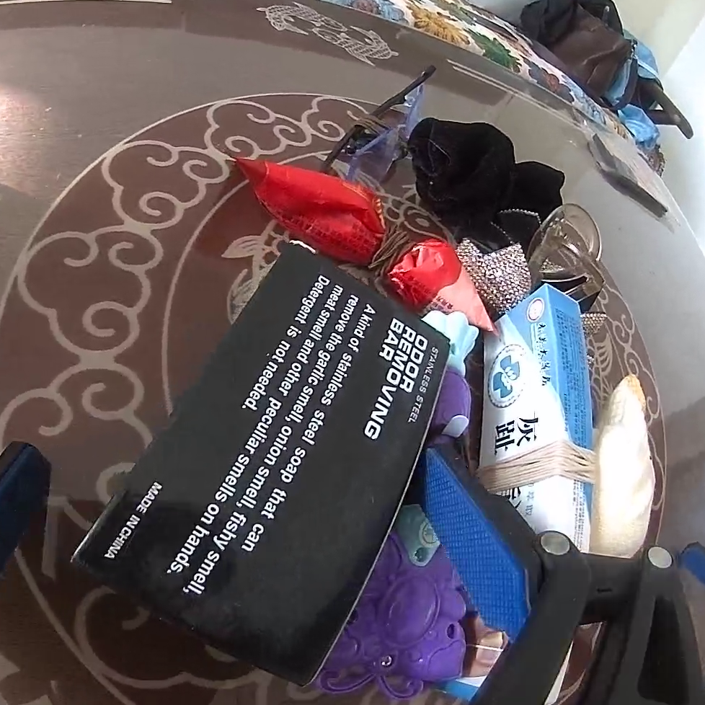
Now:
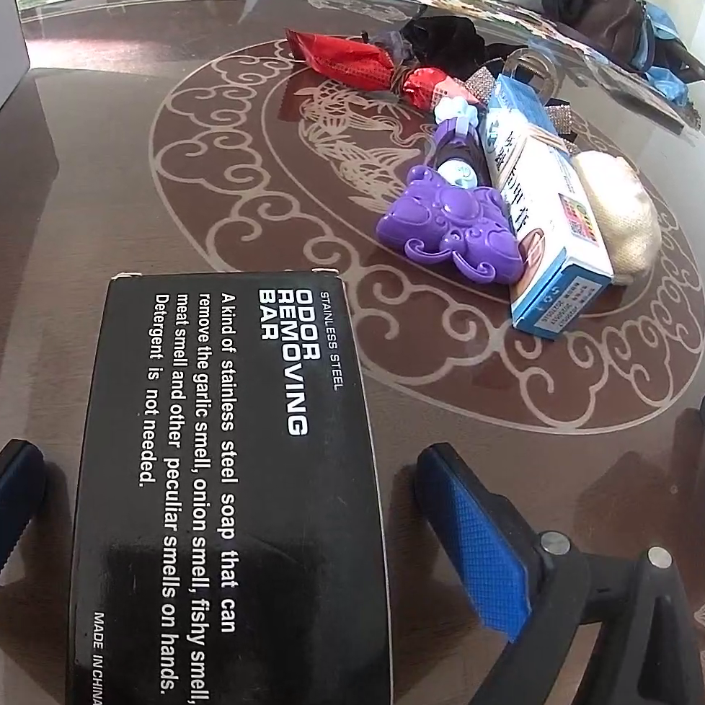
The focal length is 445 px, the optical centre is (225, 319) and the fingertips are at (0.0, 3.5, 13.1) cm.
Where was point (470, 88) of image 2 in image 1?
[486, 274]
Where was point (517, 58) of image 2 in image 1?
[556, 230]
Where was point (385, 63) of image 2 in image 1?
[372, 225]
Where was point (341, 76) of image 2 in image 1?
[299, 235]
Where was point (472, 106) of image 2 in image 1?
[479, 328]
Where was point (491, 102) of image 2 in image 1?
[514, 316]
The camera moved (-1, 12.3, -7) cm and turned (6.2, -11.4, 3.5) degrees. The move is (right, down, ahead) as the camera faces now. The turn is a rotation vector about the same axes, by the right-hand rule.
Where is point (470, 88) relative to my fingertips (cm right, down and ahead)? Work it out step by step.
In image 1: (486, 274)
Lens distortion: too large to triangulate
Depth ≈ 20.2 cm
Right of the camera ≈ 14.1 cm
Down from the camera ≈ -13.3 cm
From the fingertips = (right, down, depth) - fingertips = (14.1, -13.3, 20.2) - (0.0, 3.5, 13.1) = (14.1, -16.8, 7.1) cm
Between the fingers? no
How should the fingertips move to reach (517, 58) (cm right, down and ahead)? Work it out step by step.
In image 1: (556, 230)
Lens distortion: too large to triangulate
Depth ≈ 18.7 cm
Right of the camera ≈ 17.3 cm
Down from the camera ≈ -15.5 cm
From the fingertips = (right, down, depth) - fingertips = (17.3, -15.5, 18.7) - (0.0, 3.5, 13.1) = (17.3, -19.0, 5.6) cm
Between the fingers? no
